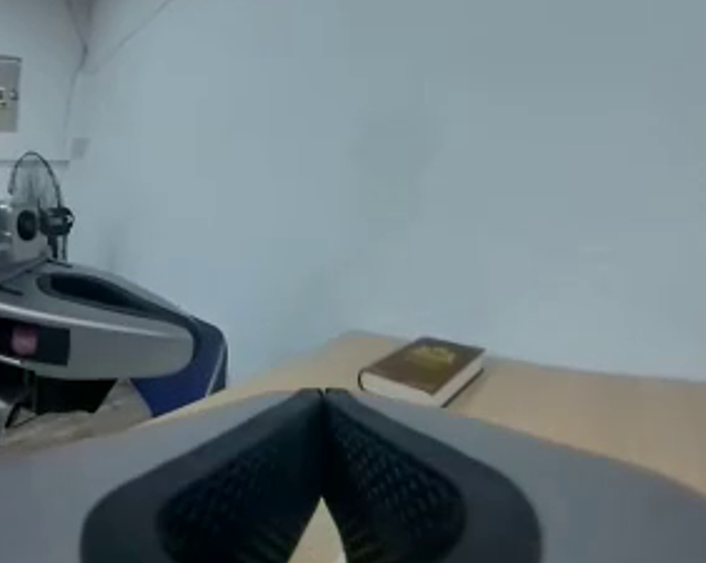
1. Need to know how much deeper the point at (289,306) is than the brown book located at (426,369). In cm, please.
50.5 cm
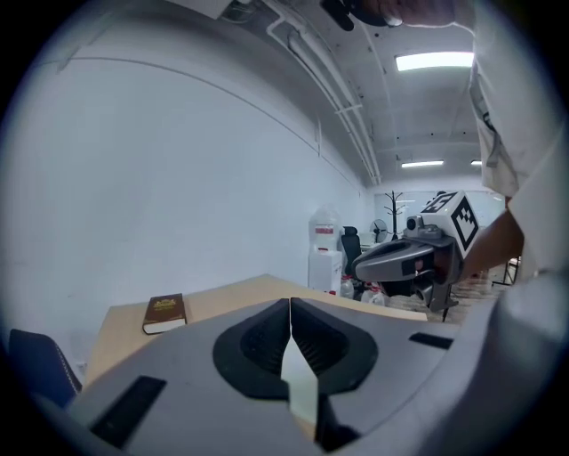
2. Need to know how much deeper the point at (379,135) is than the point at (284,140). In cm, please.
169.2 cm
